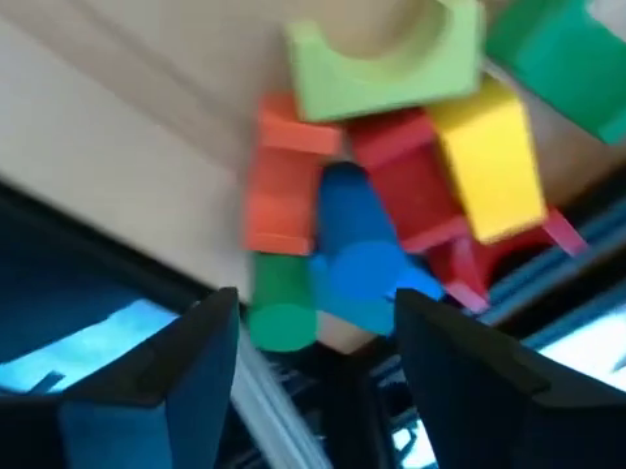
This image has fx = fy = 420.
1. Where does the blue block at pixel (357,242) sit, left or right, with respect to the gripper?
My answer: right.
2. Which way is the red block at pixel (462,259) from the gripper, left or right?
Right for the red block at pixel (462,259).
3. What's the forward offset of the red block at pixel (462,259) from the fingertips along the tool axis?
9.3 centimeters or so.
